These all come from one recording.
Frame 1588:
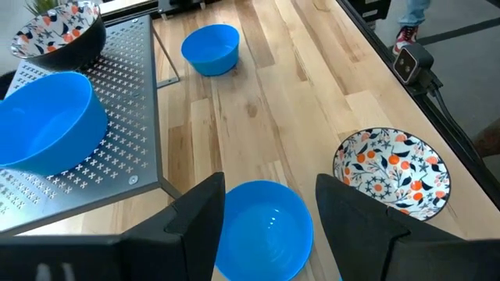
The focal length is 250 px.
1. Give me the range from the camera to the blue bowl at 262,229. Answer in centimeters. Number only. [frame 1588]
32.6
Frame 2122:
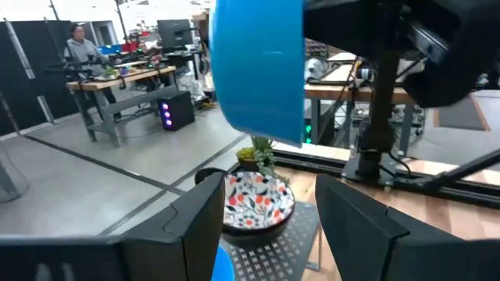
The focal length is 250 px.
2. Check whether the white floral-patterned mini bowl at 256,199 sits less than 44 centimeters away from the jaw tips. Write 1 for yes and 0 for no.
1
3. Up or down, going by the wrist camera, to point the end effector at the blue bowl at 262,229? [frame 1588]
down
